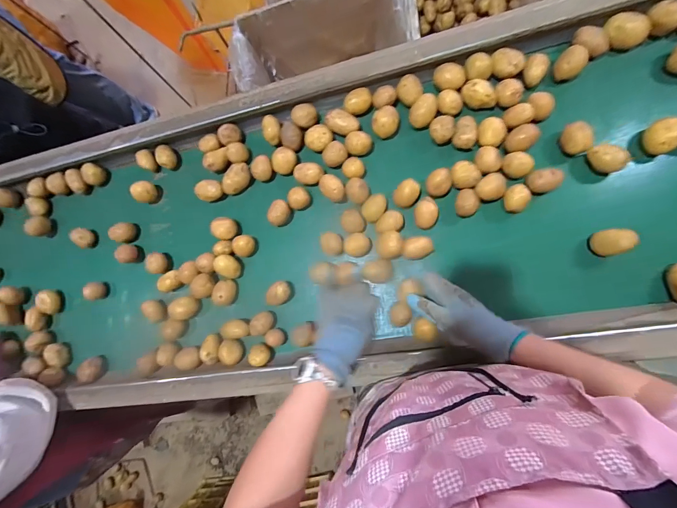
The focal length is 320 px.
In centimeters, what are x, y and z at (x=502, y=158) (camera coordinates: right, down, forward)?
(27.6, -16.0, 55.0)

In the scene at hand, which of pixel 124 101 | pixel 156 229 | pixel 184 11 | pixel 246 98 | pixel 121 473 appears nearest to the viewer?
pixel 246 98

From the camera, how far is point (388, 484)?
25.8 centimetres

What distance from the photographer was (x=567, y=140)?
0.55 metres

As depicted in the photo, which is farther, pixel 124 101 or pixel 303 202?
pixel 124 101

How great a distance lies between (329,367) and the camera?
49.4 centimetres

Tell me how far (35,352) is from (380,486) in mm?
908

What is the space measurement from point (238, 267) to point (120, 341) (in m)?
0.39

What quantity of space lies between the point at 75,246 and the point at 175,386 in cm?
45.4

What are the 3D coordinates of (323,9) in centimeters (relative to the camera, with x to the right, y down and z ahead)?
(-3.7, -60.4, 80.2)

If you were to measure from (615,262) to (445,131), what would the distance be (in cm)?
34.5

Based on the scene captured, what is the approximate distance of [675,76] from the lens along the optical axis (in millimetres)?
552

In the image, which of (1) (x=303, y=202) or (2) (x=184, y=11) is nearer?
(1) (x=303, y=202)

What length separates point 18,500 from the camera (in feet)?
2.06

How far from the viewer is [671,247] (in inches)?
20.00

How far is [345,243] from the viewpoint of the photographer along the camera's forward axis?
23.17 inches

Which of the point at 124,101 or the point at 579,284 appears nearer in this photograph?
the point at 579,284

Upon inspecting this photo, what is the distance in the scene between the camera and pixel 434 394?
36.0cm

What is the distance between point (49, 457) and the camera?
662mm

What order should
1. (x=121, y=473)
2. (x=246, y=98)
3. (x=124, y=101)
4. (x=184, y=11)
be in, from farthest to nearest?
(x=121, y=473), (x=124, y=101), (x=184, y=11), (x=246, y=98)

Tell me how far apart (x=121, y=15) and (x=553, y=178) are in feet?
5.76

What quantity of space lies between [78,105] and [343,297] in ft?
5.14

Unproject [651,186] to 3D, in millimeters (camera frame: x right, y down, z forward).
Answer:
(503, -108, 530)
